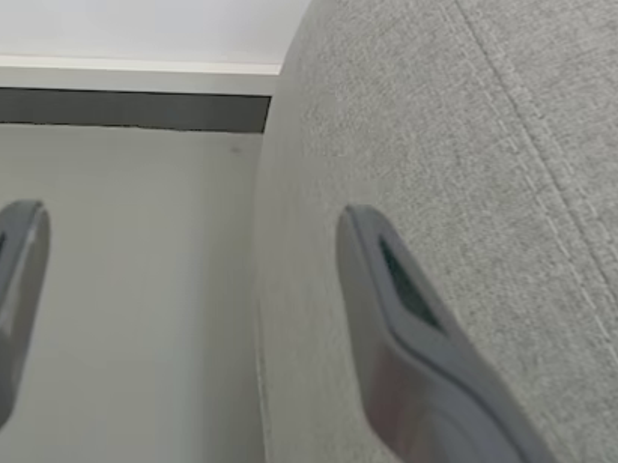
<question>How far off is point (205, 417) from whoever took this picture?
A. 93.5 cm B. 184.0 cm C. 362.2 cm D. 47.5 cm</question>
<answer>D.</answer>
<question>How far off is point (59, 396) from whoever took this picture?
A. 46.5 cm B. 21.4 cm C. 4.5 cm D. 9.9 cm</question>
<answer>A.</answer>
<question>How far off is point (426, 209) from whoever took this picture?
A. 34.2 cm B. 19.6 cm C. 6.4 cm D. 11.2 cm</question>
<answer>B.</answer>
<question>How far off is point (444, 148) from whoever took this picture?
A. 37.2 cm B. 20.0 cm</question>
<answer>B.</answer>
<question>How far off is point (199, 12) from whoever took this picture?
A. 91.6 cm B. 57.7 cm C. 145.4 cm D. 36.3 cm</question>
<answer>B.</answer>
